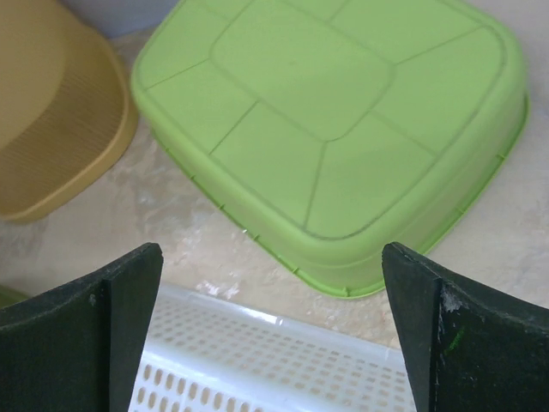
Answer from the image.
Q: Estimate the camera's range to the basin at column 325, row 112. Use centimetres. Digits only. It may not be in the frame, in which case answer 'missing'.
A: 29.3
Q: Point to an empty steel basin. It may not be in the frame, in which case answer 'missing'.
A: missing
